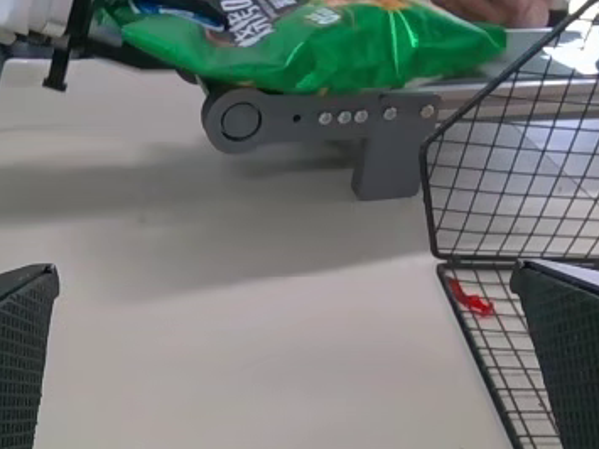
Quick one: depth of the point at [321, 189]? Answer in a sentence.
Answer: The distance from the camera to the point at [321, 189] is 0.425 metres.
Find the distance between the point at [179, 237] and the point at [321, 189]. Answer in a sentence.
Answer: The segment joining the point at [179, 237] and the point at [321, 189] has a length of 0.102 metres.
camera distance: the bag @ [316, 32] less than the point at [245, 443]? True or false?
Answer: false
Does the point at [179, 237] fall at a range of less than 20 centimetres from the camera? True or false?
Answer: false
